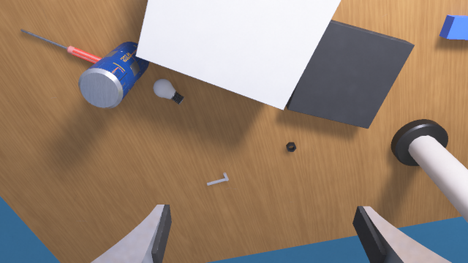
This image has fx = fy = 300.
How far would my fingertips travel in a straight line to get to the screwdriver?
Answer:
44.2 centimetres
Quick one: lateral offset from the jaws to the point at [341, 37]?
Answer:
right 13.9 centimetres
Which of the box at [237, 42] and the nut has the smaller distance to the fingertips?
Answer:
the box
